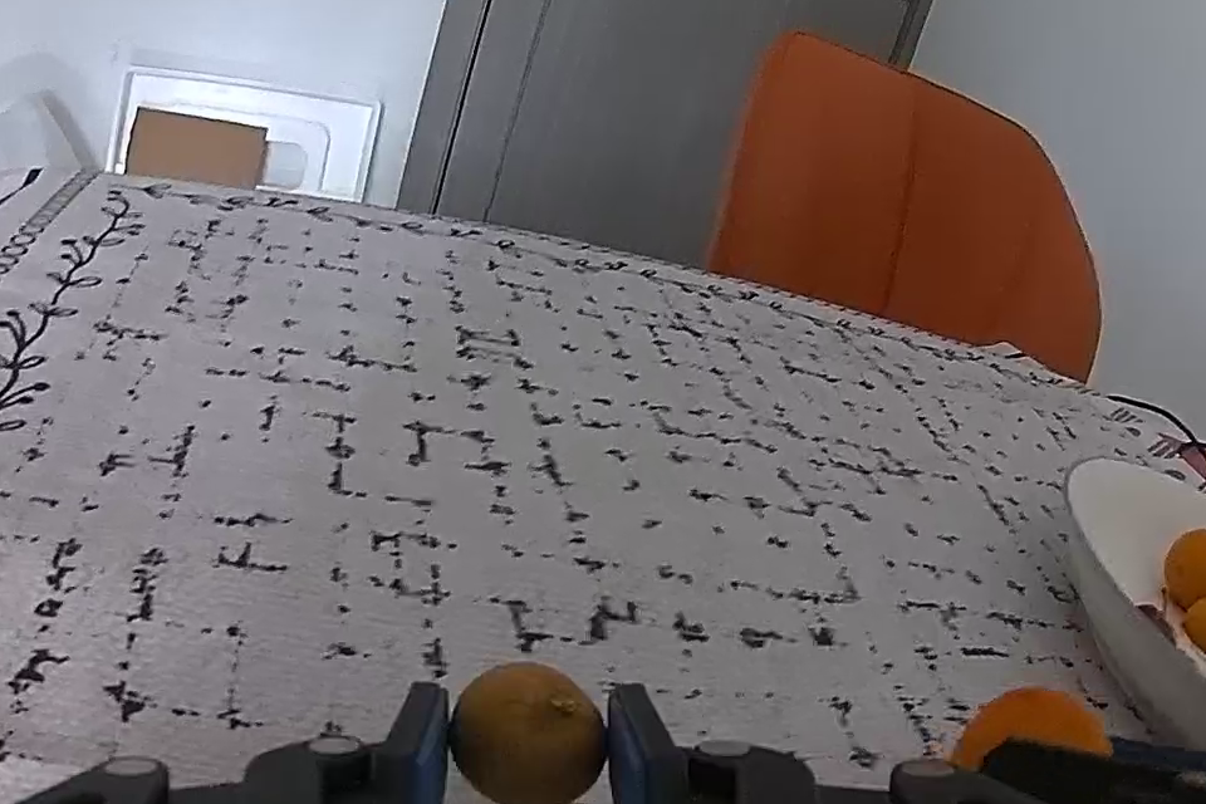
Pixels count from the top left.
Question: Do you know how wide the small brownish-yellow fruit at (524, 725) is?
1) 0.05 m
2) 0.02 m
Answer: 2

Question: The small brownish-yellow fruit at (524, 725) or the bowl, farther from camera?
1) the small brownish-yellow fruit
2) the bowl
Answer: 2

Question: What's the 3D distance the small brownish-yellow fruit at (524, 725) to the smaller brownish-orange fruit at (1201, 567)?
1) 0.61 m
2) 0.10 m
3) 0.19 m
4) 0.34 m
Answer: 4

